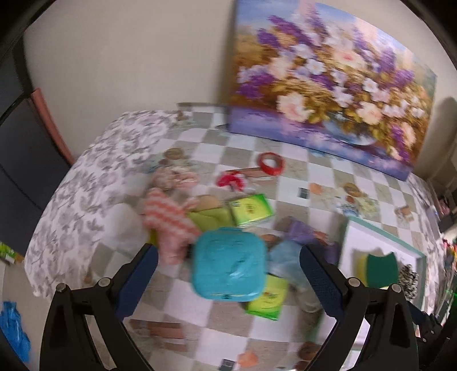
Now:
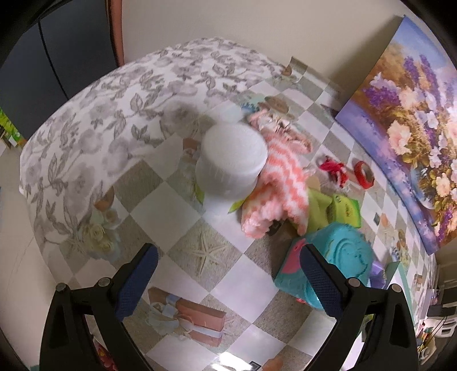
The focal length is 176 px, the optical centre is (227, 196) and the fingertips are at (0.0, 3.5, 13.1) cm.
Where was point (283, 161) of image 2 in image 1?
[154, 210]
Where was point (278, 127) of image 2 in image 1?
[171, 176]
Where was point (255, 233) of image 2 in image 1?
[177, 261]
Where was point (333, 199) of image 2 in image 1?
[230, 206]
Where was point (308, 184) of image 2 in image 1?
[195, 210]
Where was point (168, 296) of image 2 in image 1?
[141, 322]
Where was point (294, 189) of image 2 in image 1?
[176, 222]
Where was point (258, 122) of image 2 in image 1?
[157, 180]
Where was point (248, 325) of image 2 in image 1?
[202, 329]
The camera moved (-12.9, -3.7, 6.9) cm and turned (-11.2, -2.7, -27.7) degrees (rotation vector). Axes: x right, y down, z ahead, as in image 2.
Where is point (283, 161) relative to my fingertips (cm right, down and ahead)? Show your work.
In image 1: (154, 210)
Lens distortion: too large to triangulate
Estimated depth: about 15.6 cm
Right of the camera: about 5.2 cm
Down from the camera: about -3.2 cm
Offset = (right, down, depth) - fingertips = (5.2, -3.2, 15.6) - (0.0, 3.5, 13.1) = (5.2, -6.7, 2.5) cm
Between the fingers? no
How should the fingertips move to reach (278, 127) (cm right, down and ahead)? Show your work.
In image 1: (171, 176)
Lens distortion: too large to triangulate
Estimated depth: about 24.3 cm
Right of the camera: about 7.7 cm
Down from the camera: about -10.3 cm
Offset = (right, down, depth) - fingertips = (7.7, -10.3, 24.3) - (0.0, 3.5, 13.1) = (7.7, -13.8, 11.2) cm
Between the fingers? no
